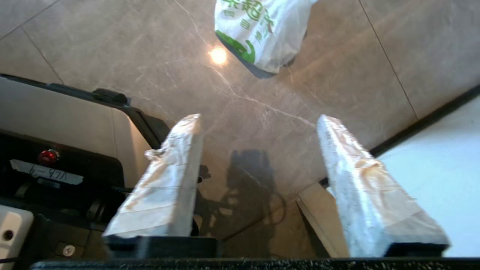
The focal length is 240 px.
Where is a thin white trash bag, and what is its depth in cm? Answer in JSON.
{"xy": [260, 26], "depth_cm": 50.8}
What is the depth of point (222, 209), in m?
0.760
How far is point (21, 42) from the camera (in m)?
0.654
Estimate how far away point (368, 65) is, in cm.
71.5
